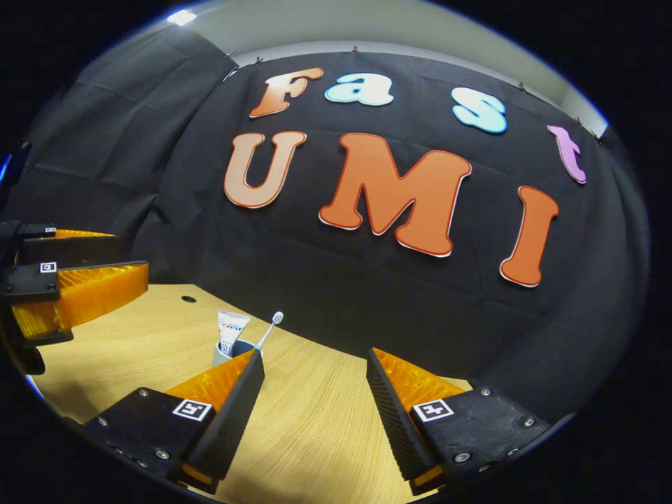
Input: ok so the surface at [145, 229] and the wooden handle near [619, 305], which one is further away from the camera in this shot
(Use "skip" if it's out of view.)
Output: skip
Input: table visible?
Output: yes
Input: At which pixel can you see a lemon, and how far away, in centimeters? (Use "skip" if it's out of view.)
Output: skip
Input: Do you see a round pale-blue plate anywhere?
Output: no
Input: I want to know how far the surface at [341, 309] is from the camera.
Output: 58.0 cm
